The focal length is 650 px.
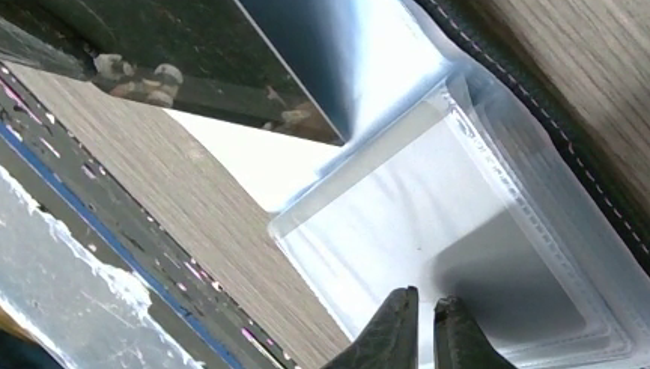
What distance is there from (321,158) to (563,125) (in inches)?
2.43

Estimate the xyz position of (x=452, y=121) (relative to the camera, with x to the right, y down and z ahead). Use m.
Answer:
(0.023, -0.011, 0.115)

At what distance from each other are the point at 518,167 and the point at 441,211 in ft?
0.069

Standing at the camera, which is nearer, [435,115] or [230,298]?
[435,115]

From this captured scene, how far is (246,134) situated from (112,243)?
203 millimetres

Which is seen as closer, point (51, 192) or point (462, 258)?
point (462, 258)

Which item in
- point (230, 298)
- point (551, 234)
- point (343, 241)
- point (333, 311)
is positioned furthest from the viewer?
point (230, 298)

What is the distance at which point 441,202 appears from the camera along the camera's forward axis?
0.420 ft

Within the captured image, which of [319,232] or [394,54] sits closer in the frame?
[394,54]

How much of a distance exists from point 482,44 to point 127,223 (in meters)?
0.247

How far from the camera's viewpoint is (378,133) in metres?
0.137

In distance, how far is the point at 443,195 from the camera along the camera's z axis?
4.98 inches

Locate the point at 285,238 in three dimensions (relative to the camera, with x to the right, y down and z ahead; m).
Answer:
(-0.010, 0.015, 0.183)

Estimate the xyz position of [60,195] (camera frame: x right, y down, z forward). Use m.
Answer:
(-0.132, 0.006, 0.358)

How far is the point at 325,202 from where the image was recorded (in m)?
0.158

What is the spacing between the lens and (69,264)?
1.453 feet

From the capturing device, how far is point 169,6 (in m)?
0.134

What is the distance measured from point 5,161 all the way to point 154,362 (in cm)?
16.6

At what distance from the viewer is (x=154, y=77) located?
0.167 m

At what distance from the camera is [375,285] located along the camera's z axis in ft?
0.536

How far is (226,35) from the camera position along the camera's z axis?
0.133 m

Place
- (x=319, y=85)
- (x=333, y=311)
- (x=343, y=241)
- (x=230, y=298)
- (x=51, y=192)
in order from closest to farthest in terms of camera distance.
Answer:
(x=319, y=85)
(x=343, y=241)
(x=333, y=311)
(x=230, y=298)
(x=51, y=192)
